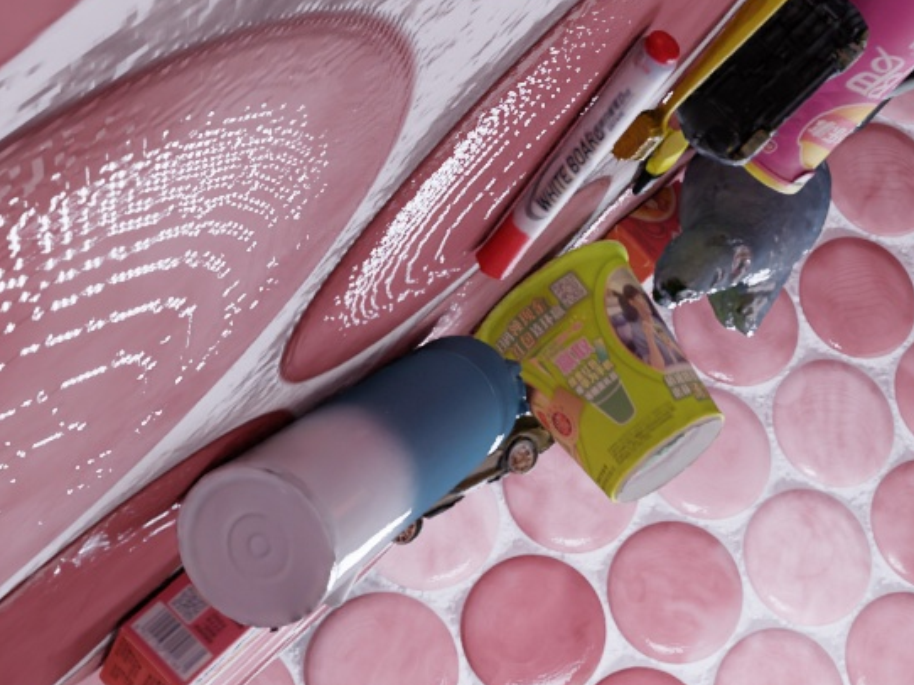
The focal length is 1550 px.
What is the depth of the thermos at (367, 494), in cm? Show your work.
Opposite edges: (193, 586), (522, 380)
Physical size parallel to the image plane ≈ 16.5 cm
Apparent size = sqrt((522 - 193)^2 + (586 - 380)^2) = 388 px
Distance from the camera = focal length * physical size / apparent size = 1550 * 16.5 / 388 = 65.9 cm
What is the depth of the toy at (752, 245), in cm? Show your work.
Opposite edges: (655, 302), (827, 166)
Physical size parallel to the image plane ≈ 14.4 cm
Apparent size = sqrt((827 - 655)^2 + (302 - 166)^2) = 219 px
Distance from the camera = focal length * physical size / apparent size = 1550 * 14.4 / 219 = 101.9 cm
